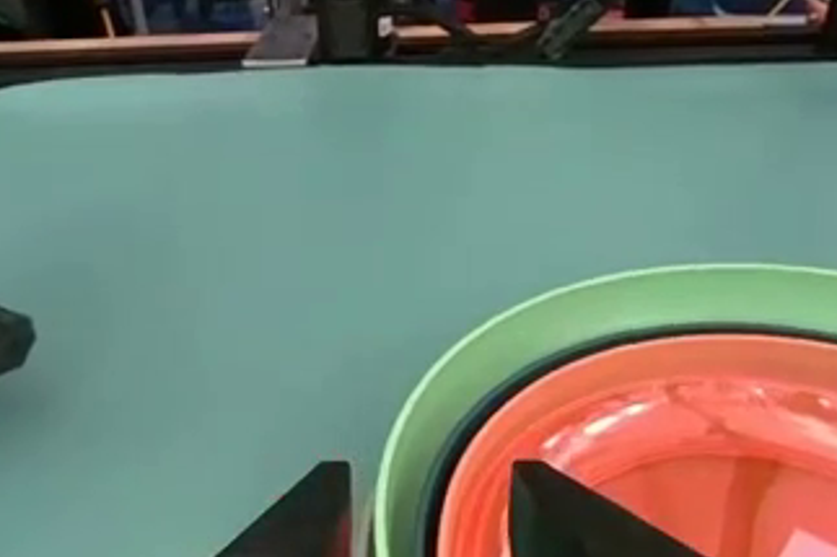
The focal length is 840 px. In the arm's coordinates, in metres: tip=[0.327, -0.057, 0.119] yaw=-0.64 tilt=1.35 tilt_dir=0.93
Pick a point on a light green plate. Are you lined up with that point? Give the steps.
Light green plate: pixel (654, 301)
Going straight down, the gripper lands: below the image
Error right in the image ~ 0.099 m
Error up in the image ~ 0.183 m
Image right, in the arm's axes = (cos(yaw), sin(yaw)) = (cos(-0.64), sin(-0.64)) = (0.802, -0.597)
Image up, in the arm's axes = (-sin(yaw), cos(yaw)) = (0.597, 0.802)
Move = error right * image right + error up * image up = 0.099 * (0.802, -0.597) + 0.183 * (0.597, 0.802) = (0.189, 0.088) m
Target = tip + move = (0.327, -0.057) + (0.189, 0.088) = (0.516, 0.031) m
Length of the move = sqrt(0.189**2 + 0.088**2) = 0.208 m
Lined up (within 0.02 m)? 0.208 >= 0.02, so no
